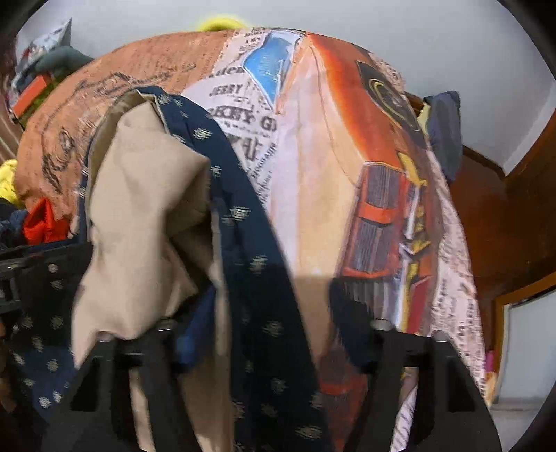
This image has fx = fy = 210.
Q: Straight-line distance, the point at column 450, row 291 to the point at column 443, row 189?
(A) 25.1 cm (B) 14.2 cm (C) 44.5 cm
A: (B) 14.2 cm
Q: Estimate how far from the lens the point at column 384, row 183 is.
(A) 19.6 cm (B) 33.0 cm
A: (A) 19.6 cm
Q: Distance of the point at column 358, row 233 from the lens?
(A) 38.1 cm (B) 17.9 cm (C) 81.2 cm
A: (B) 17.9 cm
Q: Which is closer to the camera if you compare the point at column 450, row 291 and the point at column 121, row 168?
(A) the point at column 450, row 291 (B) the point at column 121, row 168
A: (B) the point at column 121, row 168
Q: The point at column 306, row 187 — depth?
(A) 35.7 cm (B) 136.0 cm (C) 18.3 cm (D) 69.7 cm
A: (C) 18.3 cm
